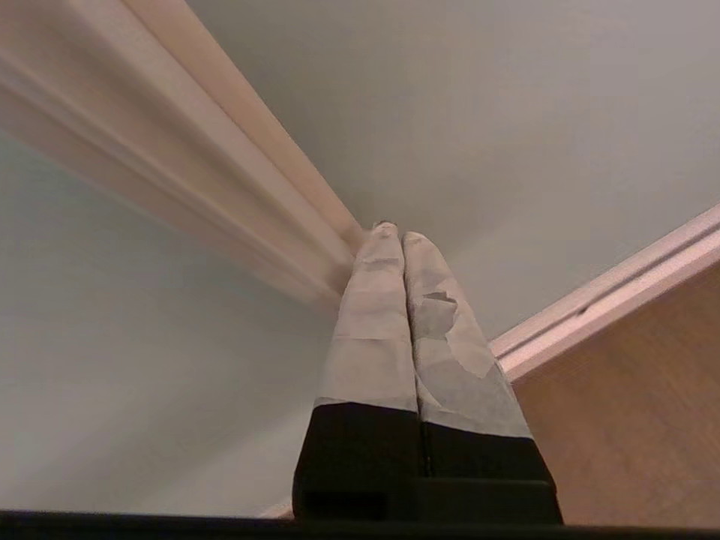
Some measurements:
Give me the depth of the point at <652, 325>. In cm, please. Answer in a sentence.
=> The estimated depth of the point at <652, 325> from the camera is 74.2 cm.
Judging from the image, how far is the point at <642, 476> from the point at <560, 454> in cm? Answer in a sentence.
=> A string stretched from the point at <642, 476> to the point at <560, 454> would measure 10.9 cm.
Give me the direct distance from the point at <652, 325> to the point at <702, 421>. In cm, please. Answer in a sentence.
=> From the point at <652, 325> to the point at <702, 421> it is 14.6 cm.
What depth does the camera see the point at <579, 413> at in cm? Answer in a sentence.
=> The scene depth at the point at <579, 413> is 72.5 cm.
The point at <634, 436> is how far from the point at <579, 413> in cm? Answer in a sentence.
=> The segment joining the point at <579, 413> and the point at <634, 436> has a length of 7.8 cm.
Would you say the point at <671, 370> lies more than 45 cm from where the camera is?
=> yes
